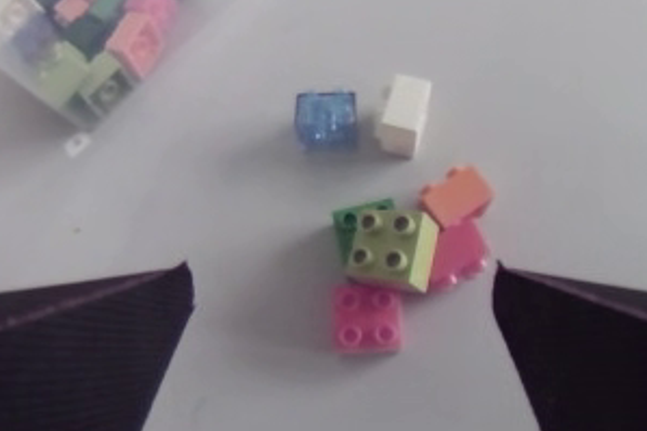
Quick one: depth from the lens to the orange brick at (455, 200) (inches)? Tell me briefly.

8.9 inches, roughly.

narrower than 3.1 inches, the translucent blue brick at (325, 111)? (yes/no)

yes

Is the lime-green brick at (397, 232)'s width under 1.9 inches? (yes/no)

yes

